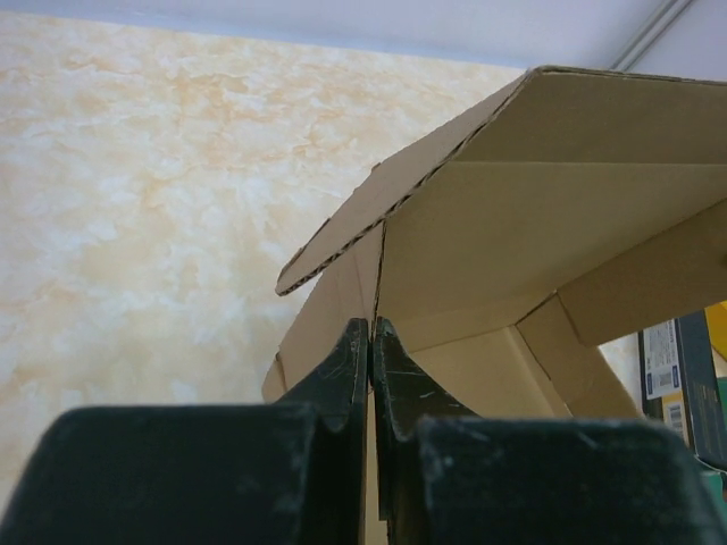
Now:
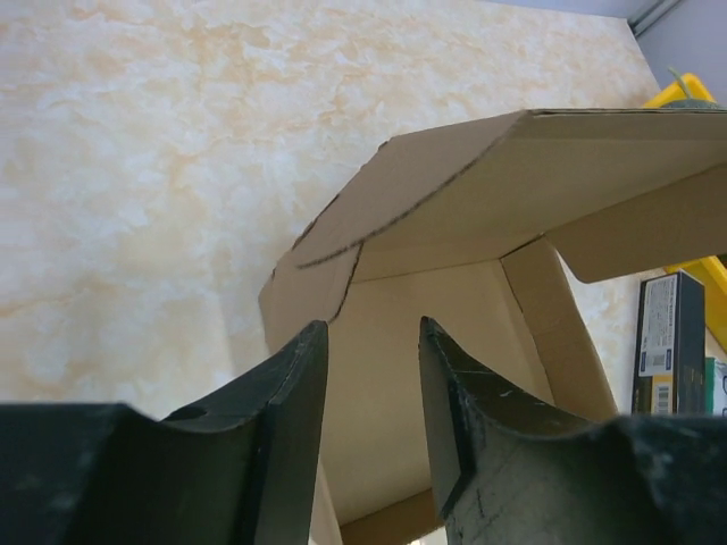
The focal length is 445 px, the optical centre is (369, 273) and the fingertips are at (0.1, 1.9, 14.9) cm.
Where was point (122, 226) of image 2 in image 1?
[90, 239]
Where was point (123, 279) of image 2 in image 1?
[85, 287]
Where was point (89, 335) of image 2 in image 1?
[42, 341]
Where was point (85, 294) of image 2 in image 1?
[44, 300]
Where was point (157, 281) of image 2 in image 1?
[120, 290]
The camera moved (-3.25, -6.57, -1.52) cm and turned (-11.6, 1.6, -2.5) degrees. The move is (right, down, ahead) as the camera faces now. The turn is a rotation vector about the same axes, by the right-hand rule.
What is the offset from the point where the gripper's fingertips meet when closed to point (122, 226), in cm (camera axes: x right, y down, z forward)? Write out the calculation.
Same point in image 1: (90, 239)
Lens distortion: small
Corrected for the turn = (90, 239) rotated by (11.6, -1.6, 2.5) degrees = (64, 131)
Shift in y = 131 - 226 = -95 px
Pixels from centre = 131 - 273 = -142 px
Depth = (focal length × move down - pixels from centre × move ahead) / shift = (445 × (-6.57) - (-142) × (-1.52)) / (-95) = (-2923.65 - 215.84) / (-95) = -3139.49 / (-95) = 33.0 cm
Right of the camera ≈ -18.5 cm
Down from the camera ≈ -3.5 cm
Offset = (right, down, depth) - fingertips = (-18.5, -3.5, 33.0) - (0.1, 1.9, 14.9) = (-18.6, -5.4, 18.1) cm
Between the fingers? no
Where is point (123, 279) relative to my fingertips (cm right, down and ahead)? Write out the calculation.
Same point in image 1: (85, 287)
Lens distortion: small
Corrected for the turn = (85, 287) rotated by (11.6, -1.6, 2.5) degrees = (64, 182)
Shift in y = 182 - 279 = -97 px
Pixels from centre = 182 - 273 = -91 px
Depth = (focal length × move down - pixels from centre × move ahead) / shift = (445 × (-6.57) - (-91) × (-1.52)) / (-97) = (-2923.65 - 138.32) / (-97) = -3061.97 / (-97) = 31.6 cm
Right of the camera ≈ -17.7 cm
Down from the camera ≈ 0.5 cm
Offset = (right, down, depth) - fingertips = (-17.7, 0.5, 31.6) - (0.1, 1.9, 14.9) = (-17.8, -1.4, 16.7) cm
Between the fingers? no
